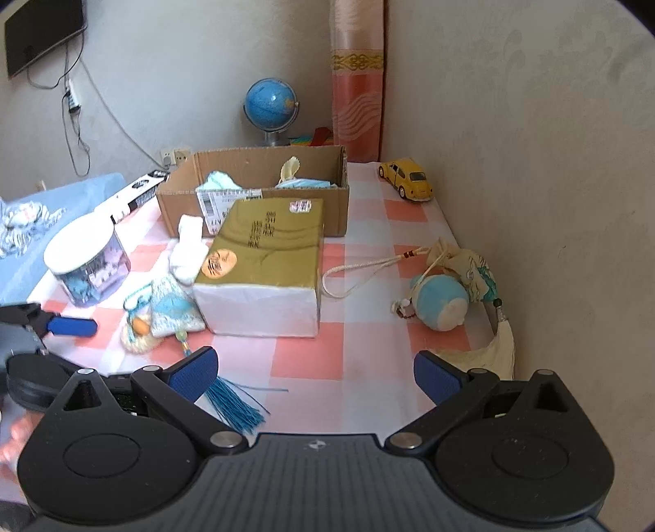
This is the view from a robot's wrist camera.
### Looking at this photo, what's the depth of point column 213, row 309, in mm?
Close to 230 millimetres.

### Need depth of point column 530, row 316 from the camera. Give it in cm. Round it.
20 centimetres from the camera.

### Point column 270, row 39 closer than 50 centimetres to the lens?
no

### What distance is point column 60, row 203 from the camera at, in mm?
It's about 692 millimetres away.

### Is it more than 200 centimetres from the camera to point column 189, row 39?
no

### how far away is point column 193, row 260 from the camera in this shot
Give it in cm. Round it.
I'd estimate 28 centimetres.

